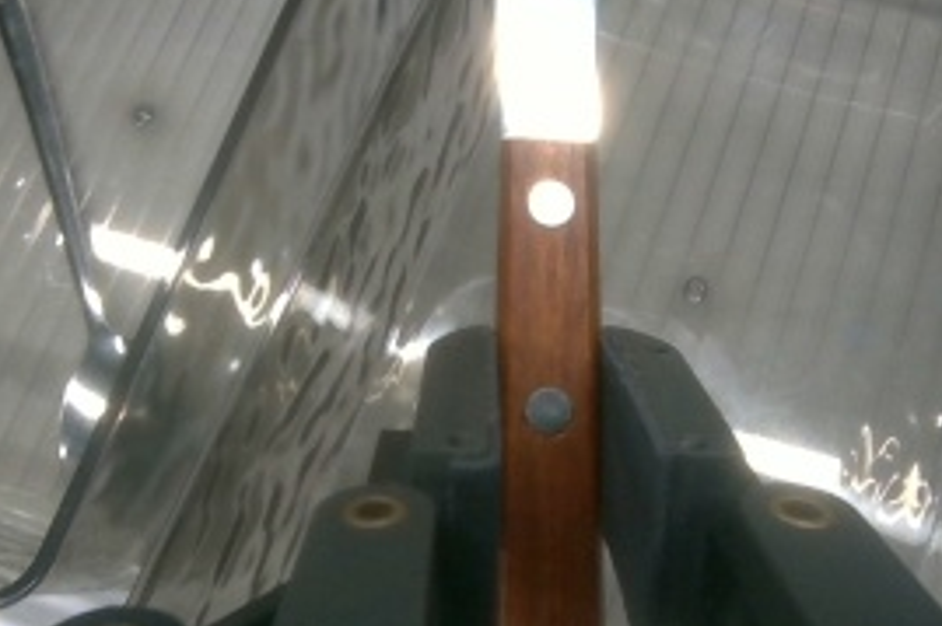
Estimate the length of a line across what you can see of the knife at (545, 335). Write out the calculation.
Actual size ≈ 1.0 cm
Endpoints: (502, 335), (597, 335)
Size in pixels = 597 - 502 = 95 px
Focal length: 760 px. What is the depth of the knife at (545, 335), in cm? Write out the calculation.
Depth = focal length * actual size / size in pixels = 760 * 1.0 / 95 = 8.0 cm
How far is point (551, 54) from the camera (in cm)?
9.1
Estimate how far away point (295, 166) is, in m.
0.18
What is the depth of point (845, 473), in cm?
19.8
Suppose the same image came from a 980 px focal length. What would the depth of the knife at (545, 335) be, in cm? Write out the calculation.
Depth = focal length * actual size / size in pixels = 980 * 1.0 / 95 = 10.3 cm
